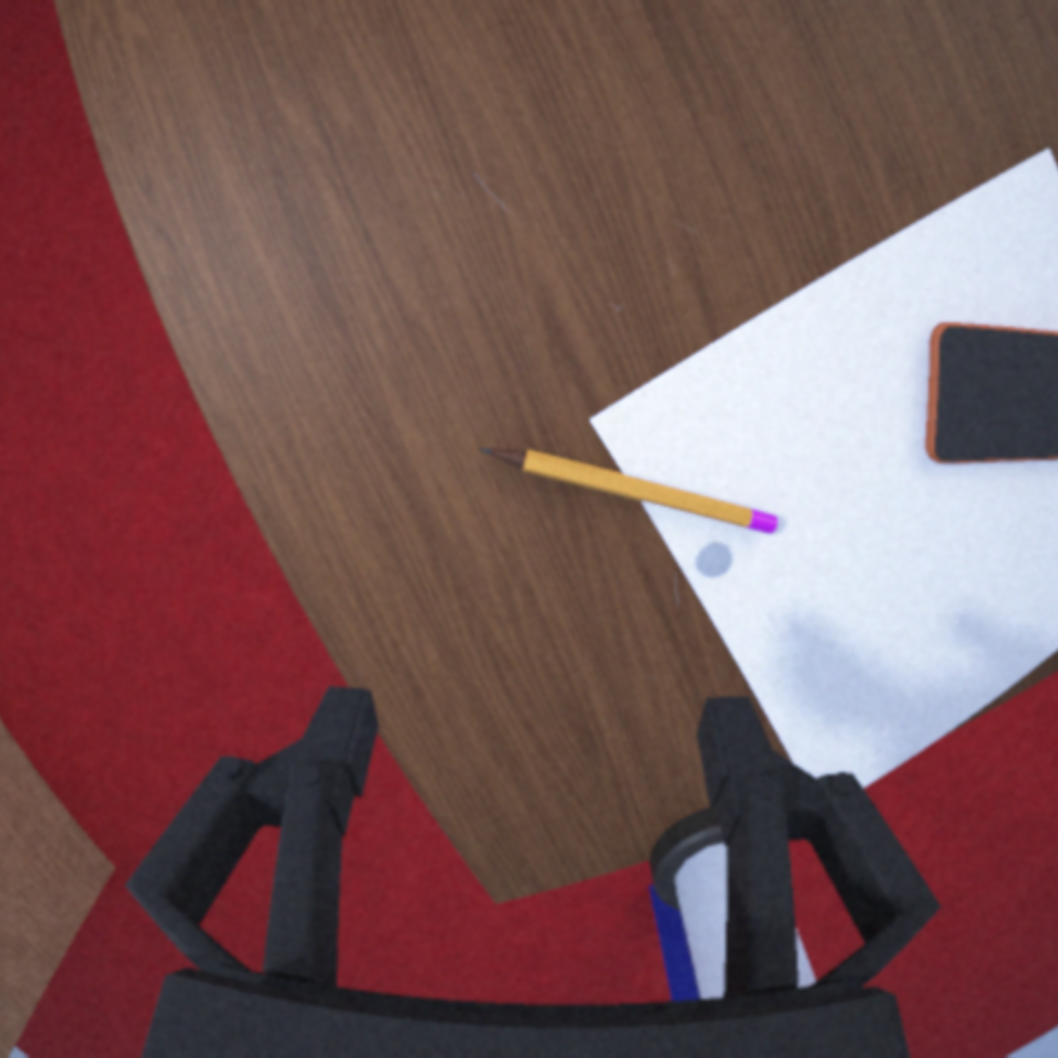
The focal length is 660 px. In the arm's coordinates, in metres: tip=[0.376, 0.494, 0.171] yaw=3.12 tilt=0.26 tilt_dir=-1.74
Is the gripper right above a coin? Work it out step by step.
Coin: pixel (713, 560)
Going straight down, the gripper lands at: (527, 475)
Gap right in the image: about 0.094 m
Gap up in the image: about -0.041 m
Image right, in the arm's axes = (cos(yaw), sin(yaw)) = (cos(3.12), sin(3.12)) = (-1.000, 0.022)
Image up, in the arm's axes = (-sin(yaw), cos(yaw)) = (-0.022, -1.000)
Move = gap right * image right + gap up * image up = 0.094 * (-1.000, 0.022) + (-0.041) * (-0.022, -1.000) = (-0.093, 0.043) m
New position = tip + move = (0.376, 0.494) + (-0.093, 0.043) = (0.283, 0.537) m
Length of the move = sqrt((-0.093)^2 + 0.043^2) = 0.102 m
Lined up (within 0.02 m)? 0.102 >= 0.02, so no
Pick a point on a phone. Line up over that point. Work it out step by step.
Phone: pixel (1019, 395)
Going straight down, the gripper lands at: (527, 475)
Gap right in the image: about 0.268 m
Gap up in the image: about 0.058 m
Image right, in the arm's axes = (cos(yaw), sin(yaw)) = (cos(3.12), sin(3.12)) = (-1.000, 0.022)
Image up, in the arm's axes = (-sin(yaw), cos(yaw)) = (-0.022, -1.000)
Move = gap right * image right + gap up * image up = 0.268 * (-1.000, 0.022) + 0.058 * (-0.022, -1.000) = (-0.269, -0.052) m
New position = tip + move = (0.376, 0.494) + (-0.269, -0.052) = (0.107, 0.442) m
Length of the move = sqrt((-0.269)^2 + (-0.052)^2) = 0.274 m
Lined up to begin with (within 0.02 m)? 0.274 >= 0.02, so no
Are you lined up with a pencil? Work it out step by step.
Pencil: pixel (638, 488)
Going straight down, the gripper lands at: (527, 475)
Gap right in the image: about 0.051 m
Gap up in the image: about -0.002 m
Image right, in the arm's axes = (cos(yaw), sin(yaw)) = (cos(3.12), sin(3.12)) = (-1.000, 0.022)
Image up, in the arm's axes = (-sin(yaw), cos(yaw)) = (-0.022, -1.000)
Move = gap right * image right + gap up * image up = 0.051 * (-1.000, 0.022) + (-0.002) * (-0.022, -1.000) = (-0.051, 0.003) m
New position = tip + move = (0.376, 0.494) + (-0.051, 0.003) = (0.325, 0.497) m
Length of the move = sqrt((-0.051)^2 + 0.003^2) = 0.051 m
Lined up (within 0.02 m)? 0.051 >= 0.02, so no
